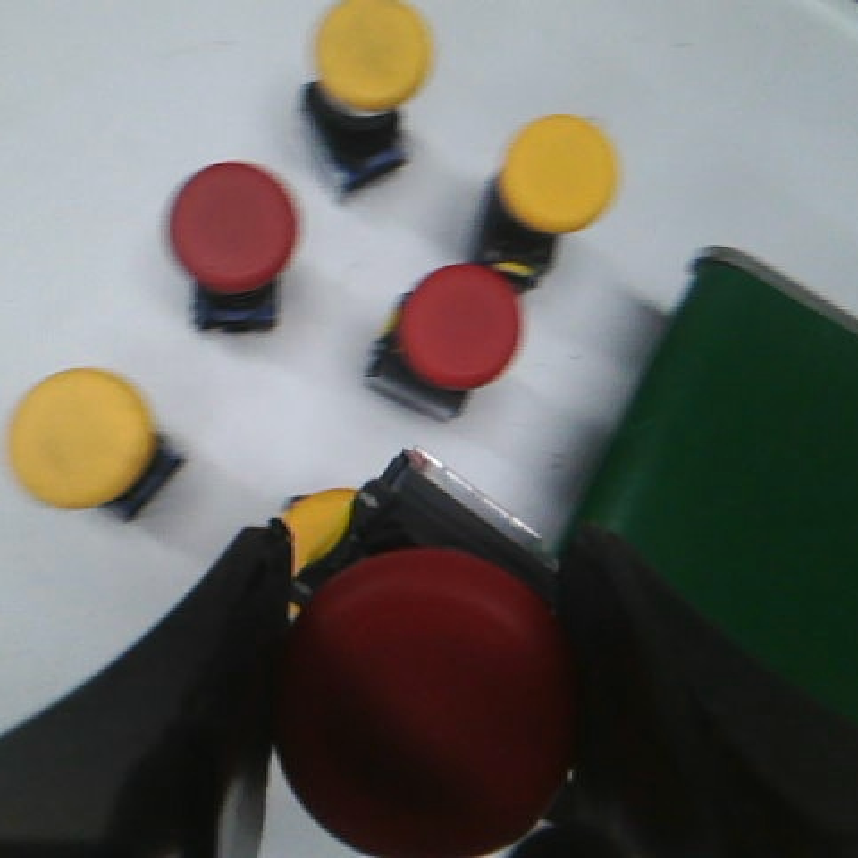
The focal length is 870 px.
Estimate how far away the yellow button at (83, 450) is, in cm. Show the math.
True size ~ 3.7 cm
Endpoints: (83, 369), (83, 506)
Size in pixels = 506 - 369 = 137 px
Depth = focal length * true size / size in pixels = 870 * 3.7 / 137 = 23.5 cm
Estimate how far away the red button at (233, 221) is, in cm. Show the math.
True size ~ 3.8 cm
Endpoints: (233, 163), (233, 294)
Size in pixels = 294 - 163 = 131 px
Depth = focal length * true size / size in pixels = 870 * 3.8 / 131 = 25.2 cm
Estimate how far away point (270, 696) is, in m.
0.113
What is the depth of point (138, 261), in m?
0.323
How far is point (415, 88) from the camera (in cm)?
27.4
